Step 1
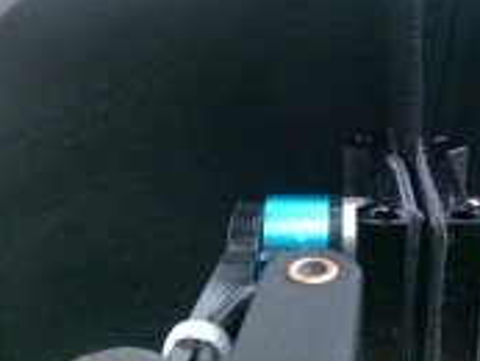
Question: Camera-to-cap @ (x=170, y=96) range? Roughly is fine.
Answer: 0.12 m

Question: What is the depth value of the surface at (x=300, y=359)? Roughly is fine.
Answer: 0.06 m

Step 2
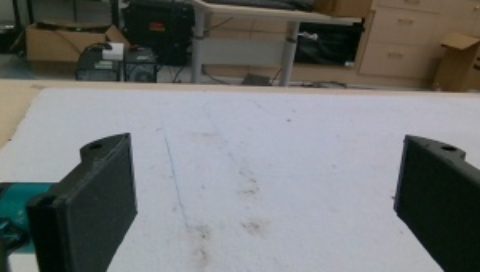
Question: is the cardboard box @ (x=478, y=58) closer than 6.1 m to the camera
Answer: yes

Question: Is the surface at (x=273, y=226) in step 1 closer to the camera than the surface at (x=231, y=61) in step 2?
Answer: yes

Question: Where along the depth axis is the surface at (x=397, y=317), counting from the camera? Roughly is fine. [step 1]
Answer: 0.09 m

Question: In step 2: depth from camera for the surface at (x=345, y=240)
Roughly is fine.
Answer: 0.23 m

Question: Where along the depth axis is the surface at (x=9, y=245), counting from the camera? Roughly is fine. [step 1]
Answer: 0.13 m

